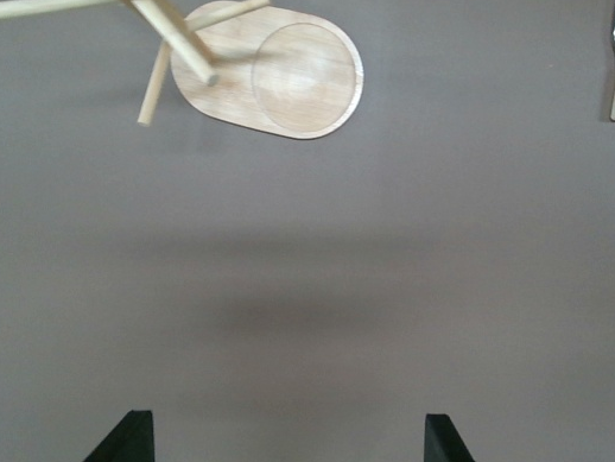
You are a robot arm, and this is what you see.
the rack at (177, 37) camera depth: 11.4 inches
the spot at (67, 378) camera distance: 23.6 inches
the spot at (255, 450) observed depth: 24.6 inches
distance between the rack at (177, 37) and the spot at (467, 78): 14.9 inches
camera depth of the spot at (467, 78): 21.5 inches
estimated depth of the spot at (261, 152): 21.9 inches
